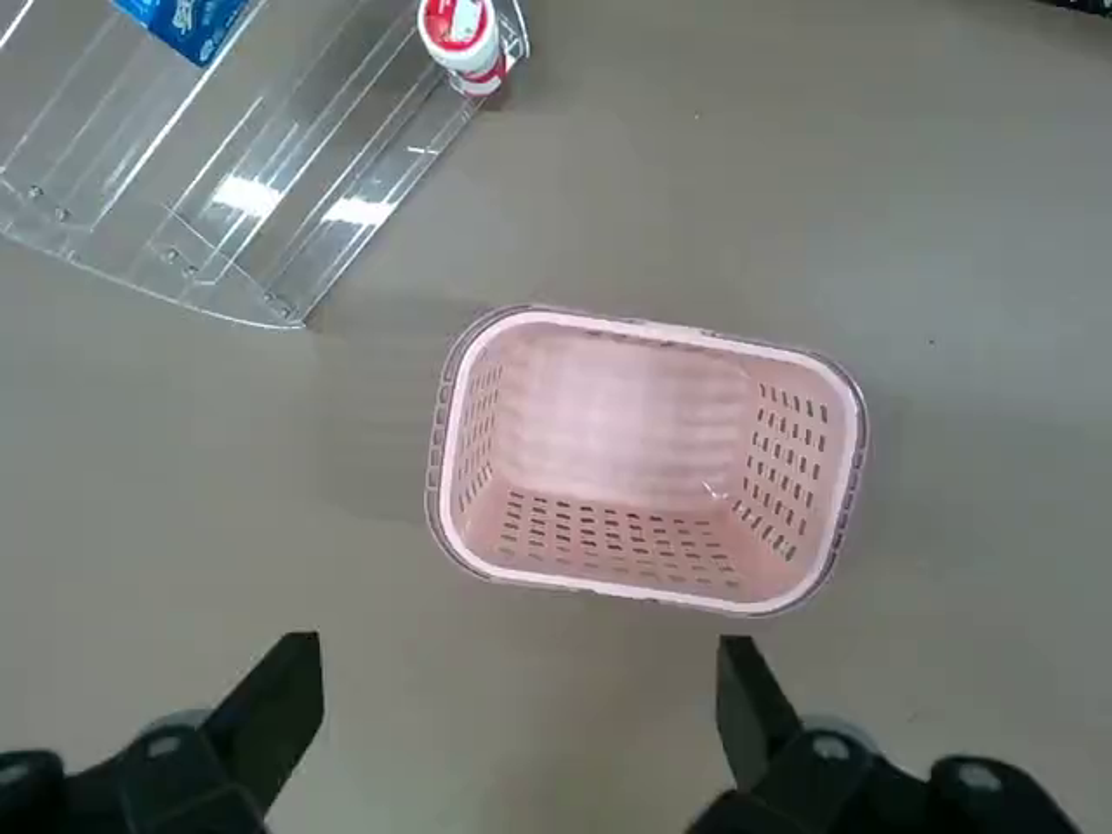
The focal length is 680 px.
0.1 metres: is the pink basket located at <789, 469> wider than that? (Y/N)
Y
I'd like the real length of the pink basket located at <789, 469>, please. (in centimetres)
approximately 30.2 centimetres
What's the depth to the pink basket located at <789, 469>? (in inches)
approximately 21.6 inches
